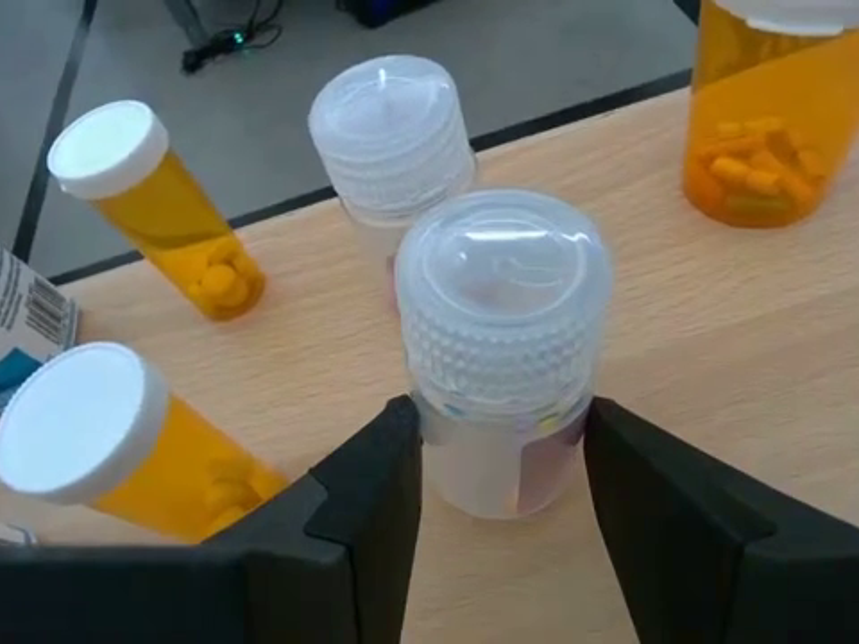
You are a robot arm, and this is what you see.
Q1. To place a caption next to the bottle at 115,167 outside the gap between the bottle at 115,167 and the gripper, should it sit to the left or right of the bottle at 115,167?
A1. left

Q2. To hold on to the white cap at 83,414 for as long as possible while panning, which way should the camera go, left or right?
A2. left

